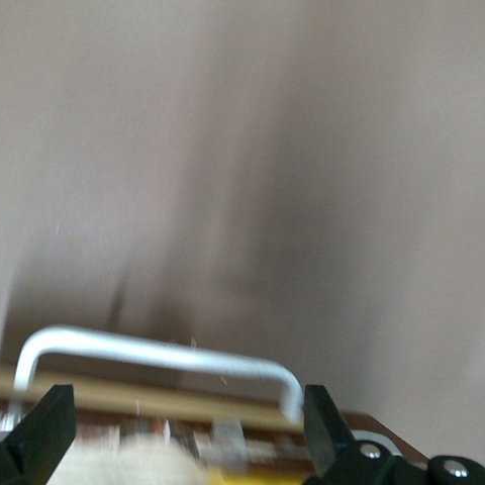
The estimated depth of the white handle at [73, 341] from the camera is 9.0 inches.
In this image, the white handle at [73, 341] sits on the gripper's left.
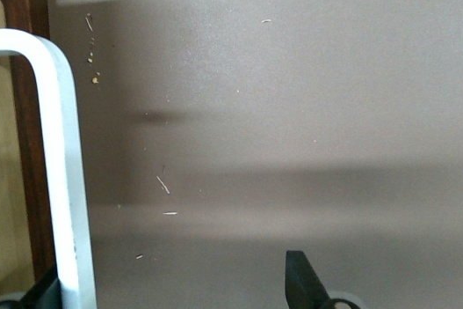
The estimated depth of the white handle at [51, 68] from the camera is 4.6 inches.
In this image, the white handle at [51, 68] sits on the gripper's left.
